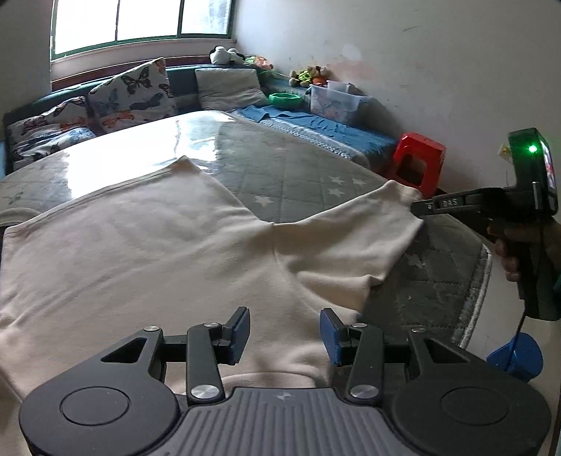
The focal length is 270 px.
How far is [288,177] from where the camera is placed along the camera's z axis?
36.3 cm

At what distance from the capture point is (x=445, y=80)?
4.500ft

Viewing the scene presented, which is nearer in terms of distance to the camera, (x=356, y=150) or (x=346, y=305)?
(x=346, y=305)

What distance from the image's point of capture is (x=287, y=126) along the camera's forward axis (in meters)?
1.644

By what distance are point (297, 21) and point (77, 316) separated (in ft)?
8.759

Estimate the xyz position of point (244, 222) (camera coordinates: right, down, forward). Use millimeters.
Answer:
(-34, -5, 255)

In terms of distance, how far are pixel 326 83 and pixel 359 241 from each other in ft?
7.046

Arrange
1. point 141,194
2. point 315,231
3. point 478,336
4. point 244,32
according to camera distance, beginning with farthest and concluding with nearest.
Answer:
point 244,32
point 478,336
point 141,194
point 315,231

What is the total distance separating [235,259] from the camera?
216 mm

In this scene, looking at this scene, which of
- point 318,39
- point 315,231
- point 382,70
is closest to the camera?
point 315,231

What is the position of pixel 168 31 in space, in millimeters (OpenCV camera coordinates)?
(-1153, -2058, 2070)

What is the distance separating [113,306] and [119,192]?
0.173 m

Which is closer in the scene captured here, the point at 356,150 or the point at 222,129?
the point at 222,129

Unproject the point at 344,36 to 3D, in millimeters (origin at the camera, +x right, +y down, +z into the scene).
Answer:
(500, -1555, 1732)

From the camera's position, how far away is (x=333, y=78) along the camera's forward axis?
197.5cm

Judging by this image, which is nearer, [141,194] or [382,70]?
[141,194]

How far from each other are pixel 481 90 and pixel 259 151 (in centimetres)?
173.6

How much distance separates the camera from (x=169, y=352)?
84mm

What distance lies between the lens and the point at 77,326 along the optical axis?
144mm

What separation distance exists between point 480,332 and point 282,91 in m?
2.291

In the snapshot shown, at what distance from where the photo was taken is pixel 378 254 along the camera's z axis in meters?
0.241

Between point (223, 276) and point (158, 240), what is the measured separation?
7.7cm

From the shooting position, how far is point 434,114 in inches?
60.56
